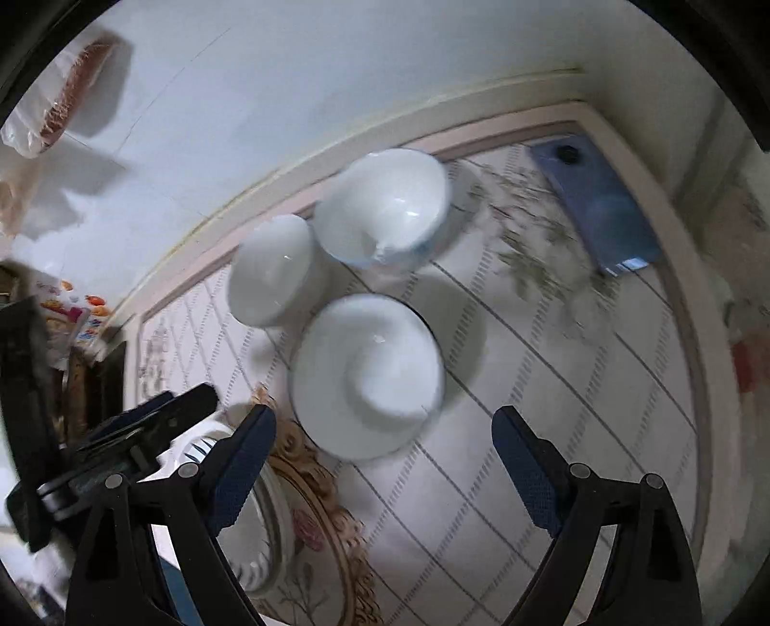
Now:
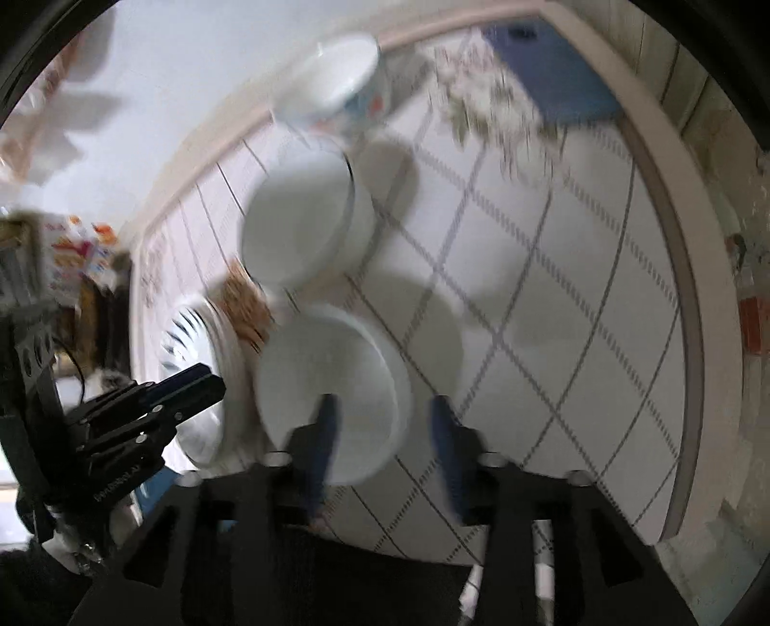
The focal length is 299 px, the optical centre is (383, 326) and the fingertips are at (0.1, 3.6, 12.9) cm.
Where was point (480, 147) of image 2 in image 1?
[540, 296]
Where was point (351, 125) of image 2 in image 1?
[413, 267]
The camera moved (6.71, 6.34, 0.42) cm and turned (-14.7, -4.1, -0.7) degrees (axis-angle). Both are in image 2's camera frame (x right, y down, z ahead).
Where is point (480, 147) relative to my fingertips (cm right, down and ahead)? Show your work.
Match in image 1: (540, 296)
Lens distortion: noticeable, but triangulation still works here
Without the rotation = (540, 296) rotated by (14.7, 4.1, 0.7) degrees = (580, 214)
Shift in x = 580 - 480 = 100 px
Pixels from centre = 580 - 383 = 197 px
Depth = (focal length × move right - pixels from centre × move ahead) / shift = (299 × 6.71 - 197 × 0.42) / 100 = (2006.29 - 82.74) / 100 = 1923.55 / 100 = 19.2 cm
Right of the camera ≈ 7.5 cm
Down from the camera ≈ -13.9 cm
From the fingertips = (right, down, depth) - fingertips = (7.5, -13.9, 19.2) - (0.1, 3.6, 12.9) = (7.4, -17.5, 6.3) cm
Is that point where the fingertips would close? no
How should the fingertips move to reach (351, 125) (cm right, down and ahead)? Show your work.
Match in image 1: (413, 267)
Lens distortion: too large to triangulate
Depth ≈ 20.7 cm
Right of the camera ≈ -2.7 cm
Down from the camera ≈ -16.8 cm
From the fingertips = (right, down, depth) - fingertips = (-2.7, -16.8, 20.7) - (0.1, 3.6, 12.9) = (-2.8, -20.4, 7.8) cm
Is that point where the fingertips would close? no
